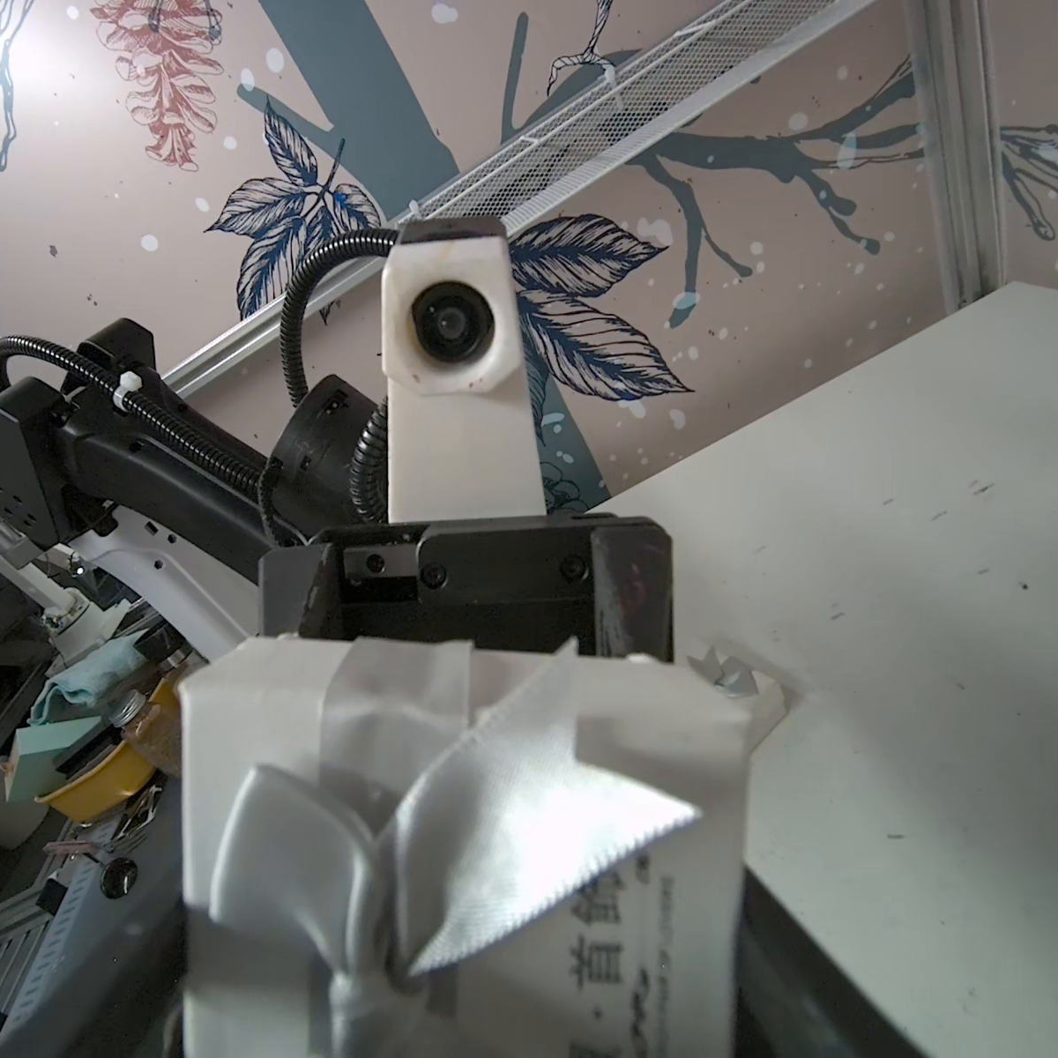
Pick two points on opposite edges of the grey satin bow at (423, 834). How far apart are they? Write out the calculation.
Real size ≈ 4.6 cm
Edges: (285, 941), (577, 715)
Size in pixels = √((577 − 285)² + (941 − 715)²) = 369 px
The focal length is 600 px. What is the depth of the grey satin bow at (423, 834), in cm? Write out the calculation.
Distance = focal length × real size / size in pixels = 600 × 4.6 / 369 = 7.5 cm
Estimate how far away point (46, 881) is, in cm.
72.8
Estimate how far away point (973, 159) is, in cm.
61.1
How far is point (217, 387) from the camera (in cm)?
68.6
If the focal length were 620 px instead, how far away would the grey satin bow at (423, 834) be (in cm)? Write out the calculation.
Distance = focal length × real size / size in pixels = 620 × 4.6 / 369 = 7.7 cm
